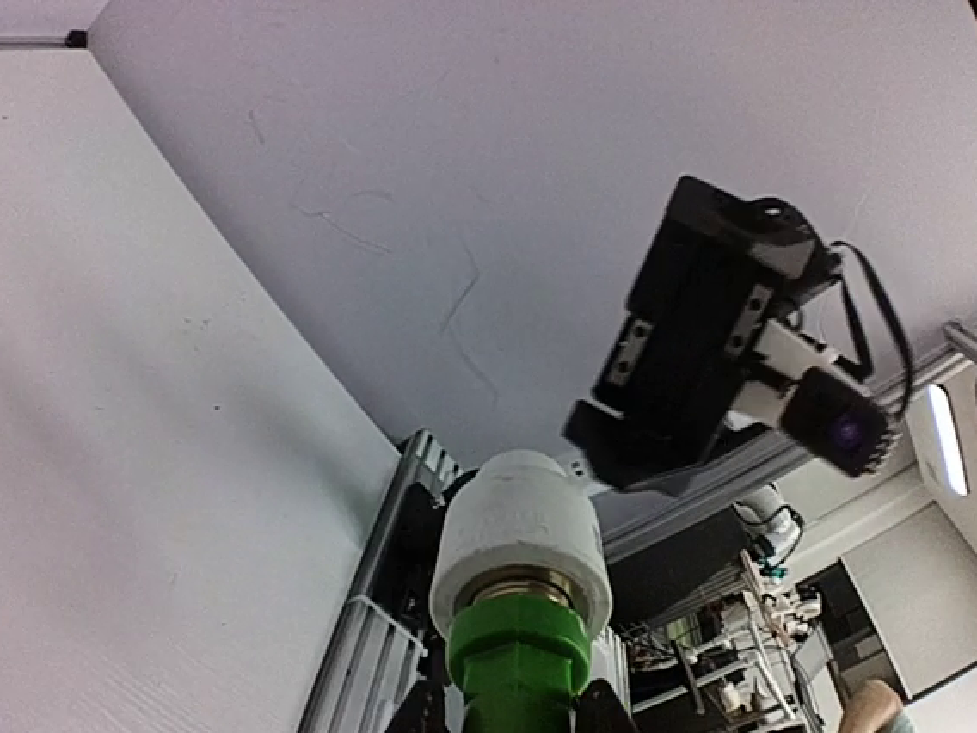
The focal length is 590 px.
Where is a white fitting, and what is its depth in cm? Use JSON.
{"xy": [522, 511], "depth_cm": 11.7}
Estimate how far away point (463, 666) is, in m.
0.10
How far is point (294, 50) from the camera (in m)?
0.56
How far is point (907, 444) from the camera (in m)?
4.98
